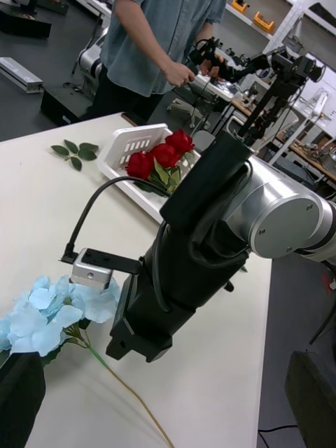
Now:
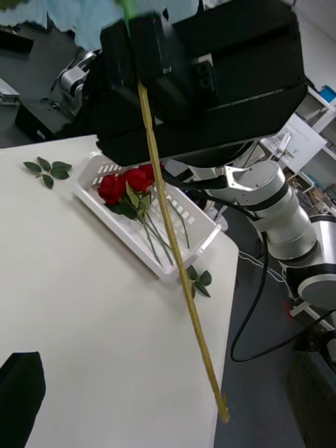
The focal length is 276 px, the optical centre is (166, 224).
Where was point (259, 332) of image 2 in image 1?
[297, 306]
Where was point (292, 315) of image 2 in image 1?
[332, 288]
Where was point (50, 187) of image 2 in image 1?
[79, 169]
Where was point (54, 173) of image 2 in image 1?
[82, 154]
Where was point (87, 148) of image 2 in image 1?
[113, 127]
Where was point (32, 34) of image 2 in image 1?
[49, 18]
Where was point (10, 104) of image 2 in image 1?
[35, 92]
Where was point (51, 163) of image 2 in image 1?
[78, 145]
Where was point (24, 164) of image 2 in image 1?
[52, 147]
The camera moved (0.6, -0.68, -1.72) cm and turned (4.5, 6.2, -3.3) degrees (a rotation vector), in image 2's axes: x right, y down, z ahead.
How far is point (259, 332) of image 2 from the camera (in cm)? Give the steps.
Match in image 1: (297, 306)
Lens distortion: small
Without the rotation = (297, 306) rotated by (-4.5, -6.2, 3.3) degrees = (260, 333)
Disparity in x = 260 - 259 = 1 px, too small to triangulate
Estimated depth ≈ 213.7 cm
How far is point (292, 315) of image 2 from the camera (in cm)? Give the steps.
Match in image 1: (332, 288)
Lens distortion: small
Without the rotation = (332, 288) rotated by (-4.5, -6.2, 3.3) degrees = (292, 315)
Disparity in x = 292 - 292 = 0 px, too small to triangulate
Estimated depth ≈ 260.5 cm
